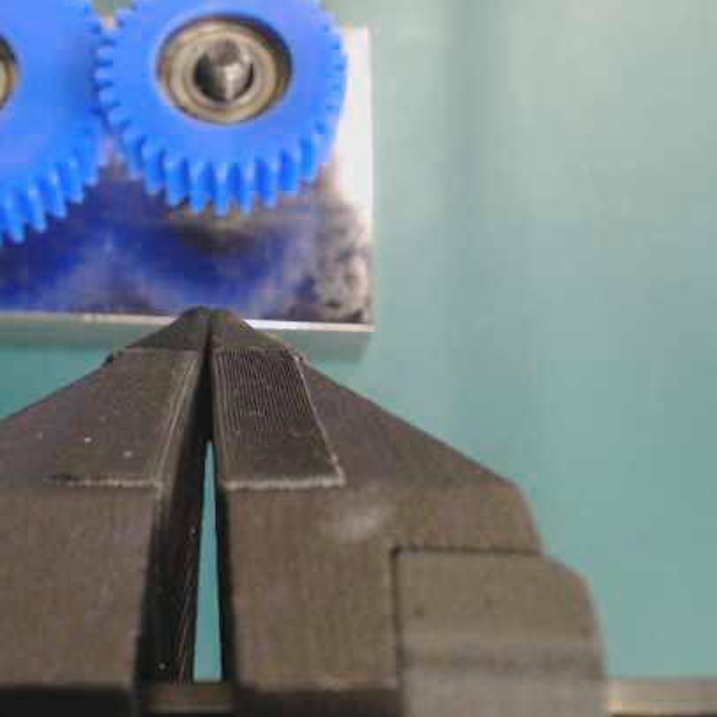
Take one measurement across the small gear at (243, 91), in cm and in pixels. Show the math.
True size ≈ 6.0 cm
Endpoints: (97, 81), (343, 99)
Size in the image = √((343 - 97)² + (99 - 81)²) = 247 px
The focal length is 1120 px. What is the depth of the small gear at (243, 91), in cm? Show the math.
Depth = focal length × true size / size in the image = 1120 × 6.0 / 247 = 27.2 cm
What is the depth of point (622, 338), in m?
0.33
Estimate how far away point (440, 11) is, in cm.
37.0
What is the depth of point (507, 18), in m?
0.37
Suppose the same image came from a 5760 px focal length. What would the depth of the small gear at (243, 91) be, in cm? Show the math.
Depth = focal length × true size / size in the image = 5760 × 6.0 / 247 = 139.9 cm
